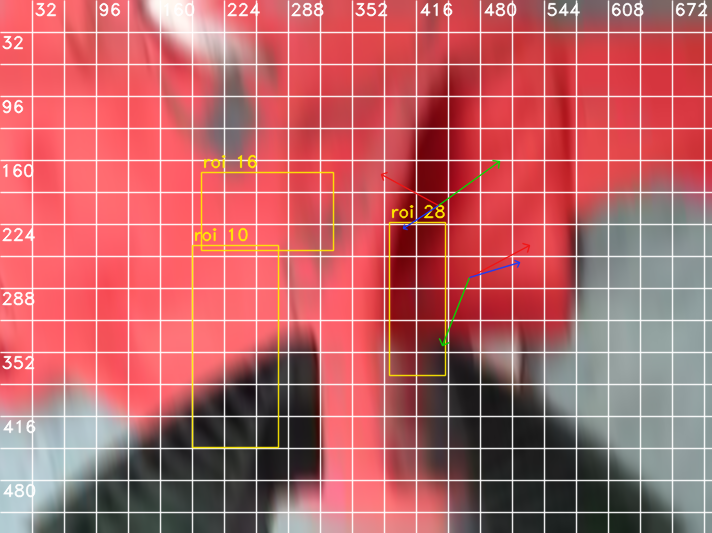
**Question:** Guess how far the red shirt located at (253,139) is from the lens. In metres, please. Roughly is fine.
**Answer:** 0.24 m

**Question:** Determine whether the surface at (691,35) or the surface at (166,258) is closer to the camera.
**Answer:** the surface at (691,35)

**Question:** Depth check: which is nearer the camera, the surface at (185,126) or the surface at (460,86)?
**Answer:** the surface at (460,86)

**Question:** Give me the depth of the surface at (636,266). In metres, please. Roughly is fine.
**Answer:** 0.27 m

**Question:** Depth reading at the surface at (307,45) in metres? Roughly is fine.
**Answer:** 0.25 m

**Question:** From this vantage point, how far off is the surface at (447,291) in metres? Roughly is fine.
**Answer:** 0.25 m

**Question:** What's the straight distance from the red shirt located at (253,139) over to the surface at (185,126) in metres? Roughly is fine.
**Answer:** 0.04 m

